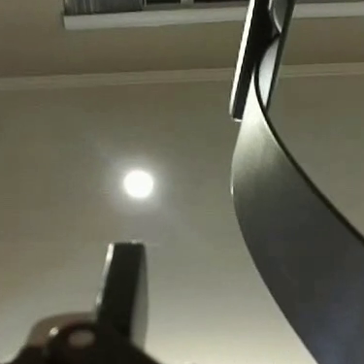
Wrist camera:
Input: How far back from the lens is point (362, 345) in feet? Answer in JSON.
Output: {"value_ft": 0.7}
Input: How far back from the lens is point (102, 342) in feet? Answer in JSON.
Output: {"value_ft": 0.4}
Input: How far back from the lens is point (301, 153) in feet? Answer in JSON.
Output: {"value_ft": 12.0}
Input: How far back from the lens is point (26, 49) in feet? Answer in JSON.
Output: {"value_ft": 14.7}
